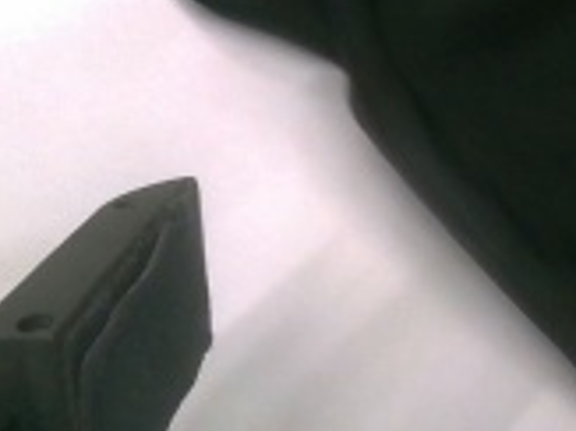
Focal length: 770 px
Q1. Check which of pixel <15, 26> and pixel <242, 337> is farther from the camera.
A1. pixel <15, 26>

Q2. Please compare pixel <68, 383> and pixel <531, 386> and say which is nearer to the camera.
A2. pixel <68, 383>

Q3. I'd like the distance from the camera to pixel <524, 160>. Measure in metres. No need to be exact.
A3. 0.14

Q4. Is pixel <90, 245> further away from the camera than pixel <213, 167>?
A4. no

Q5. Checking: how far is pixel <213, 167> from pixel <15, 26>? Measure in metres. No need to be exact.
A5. 0.05

